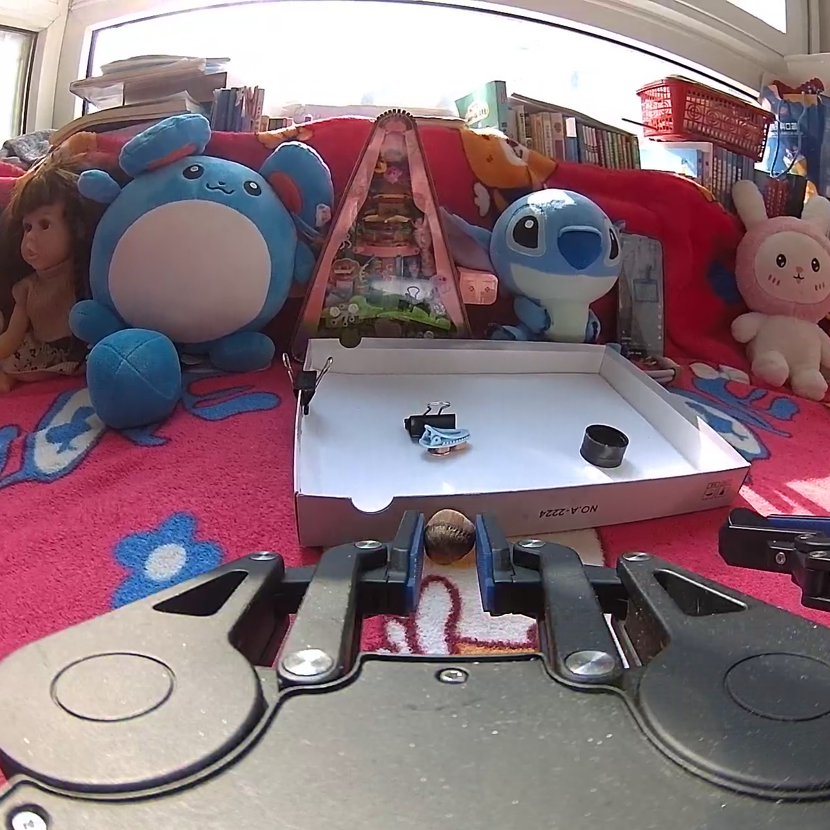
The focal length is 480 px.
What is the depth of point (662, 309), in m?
0.58
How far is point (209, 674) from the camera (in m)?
0.05
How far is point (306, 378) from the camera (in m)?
0.34
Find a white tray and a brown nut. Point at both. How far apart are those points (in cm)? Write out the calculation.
White tray: pixel (520, 509), depth ≈ 25.2 cm
Brown nut: pixel (448, 543), depth ≈ 14.1 cm
Difference in the image plane ≈ 4.0 cm
Depth difference = 25.2 − 14.1 = 11.1 cm
Total distance = √(difference in the image plane² + depth difference²) = √(4.0² + 11.1²) = 11.8 cm
